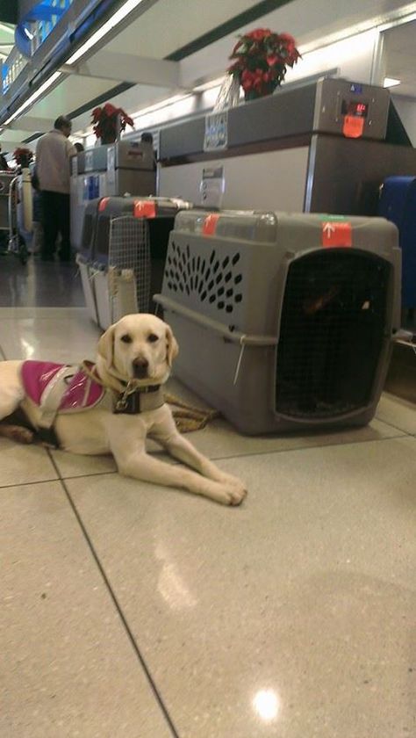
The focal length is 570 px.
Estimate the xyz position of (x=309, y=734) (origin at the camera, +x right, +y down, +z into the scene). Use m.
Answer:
(0.15, 0.53, 0.83)

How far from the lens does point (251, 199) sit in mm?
3139

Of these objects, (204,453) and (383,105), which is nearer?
(204,453)

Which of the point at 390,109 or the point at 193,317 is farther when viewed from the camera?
the point at 390,109

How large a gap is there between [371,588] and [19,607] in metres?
0.70

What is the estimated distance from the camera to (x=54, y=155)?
293 inches

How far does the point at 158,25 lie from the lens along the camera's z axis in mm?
8508

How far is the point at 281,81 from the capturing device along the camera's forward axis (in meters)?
3.26

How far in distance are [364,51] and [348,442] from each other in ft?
18.1

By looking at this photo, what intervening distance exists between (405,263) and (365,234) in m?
0.85

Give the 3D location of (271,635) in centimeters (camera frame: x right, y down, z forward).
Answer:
(11, 48, 102)

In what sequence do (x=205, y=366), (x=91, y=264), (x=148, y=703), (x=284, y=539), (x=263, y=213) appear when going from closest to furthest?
(x=148, y=703), (x=284, y=539), (x=263, y=213), (x=205, y=366), (x=91, y=264)

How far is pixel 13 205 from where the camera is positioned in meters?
7.83

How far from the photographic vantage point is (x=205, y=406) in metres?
2.21

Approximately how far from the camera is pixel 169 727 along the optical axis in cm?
83

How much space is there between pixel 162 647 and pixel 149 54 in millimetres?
9909

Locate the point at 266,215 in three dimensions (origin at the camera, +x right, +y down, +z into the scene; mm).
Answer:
(176, -461, 1710)

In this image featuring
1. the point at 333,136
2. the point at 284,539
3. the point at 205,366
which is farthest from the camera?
the point at 333,136

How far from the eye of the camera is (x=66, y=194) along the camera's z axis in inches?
301

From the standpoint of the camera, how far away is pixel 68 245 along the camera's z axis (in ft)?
26.8

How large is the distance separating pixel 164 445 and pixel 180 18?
8348mm

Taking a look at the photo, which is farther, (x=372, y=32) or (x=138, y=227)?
(x=372, y=32)

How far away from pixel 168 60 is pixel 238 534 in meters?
9.23
